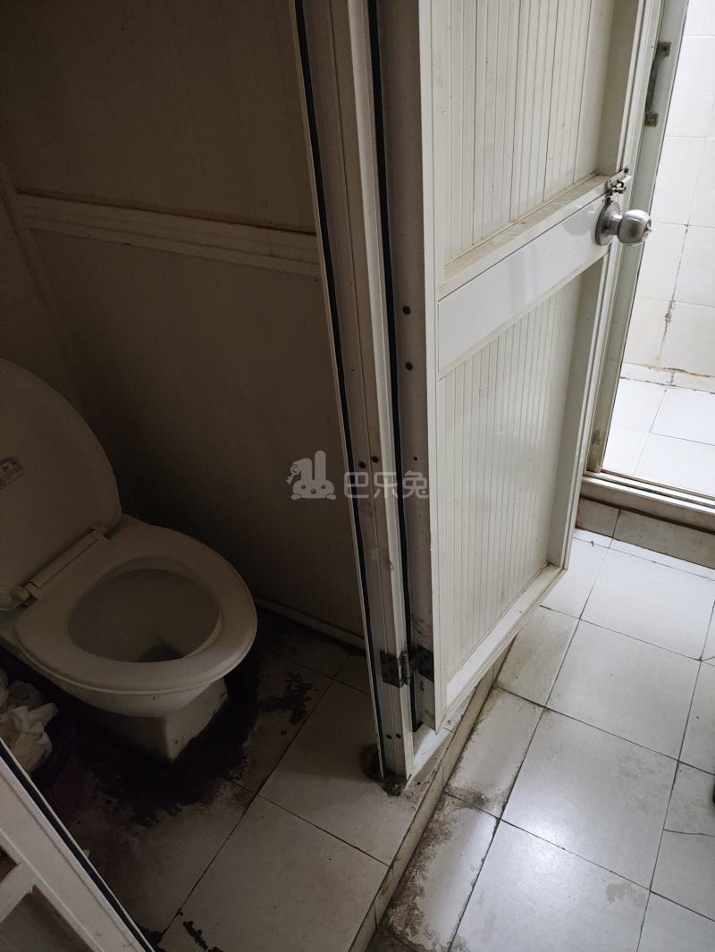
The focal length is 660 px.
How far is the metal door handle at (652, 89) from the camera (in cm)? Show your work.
Edge pixels: (664, 41), (648, 127)
Physical size ≈ 18.1 cm
Apparent size = sqrt((664 - 648)^2 + (127 - 41)^2) = 87 px
Distance from the camera = focal length * physical size / apparent size = 660 * 18.1 / 87 = 137.3 cm
